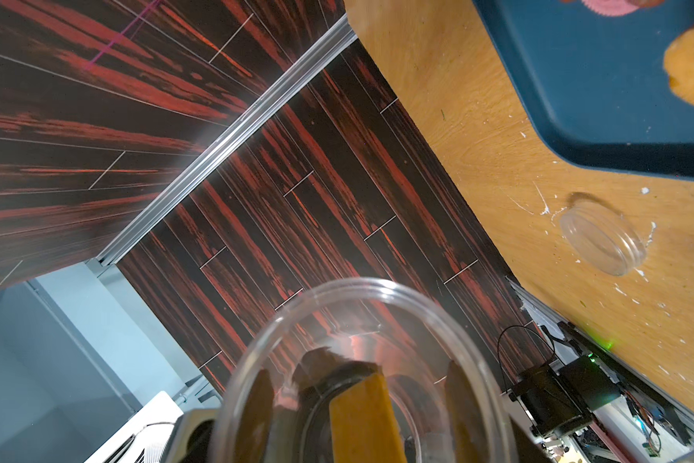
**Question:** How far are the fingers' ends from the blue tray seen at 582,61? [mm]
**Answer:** The gap between the jaw tips and the blue tray seen at 582,61 is about 202mm.

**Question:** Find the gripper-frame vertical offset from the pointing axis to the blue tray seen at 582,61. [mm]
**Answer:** The TCP, moving up or down in the gripper frame to center on the blue tray seen at 582,61, needs to go 103mm up.

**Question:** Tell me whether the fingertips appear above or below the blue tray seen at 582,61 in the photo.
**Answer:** The fingertips appear below the blue tray seen at 582,61 in the photo.

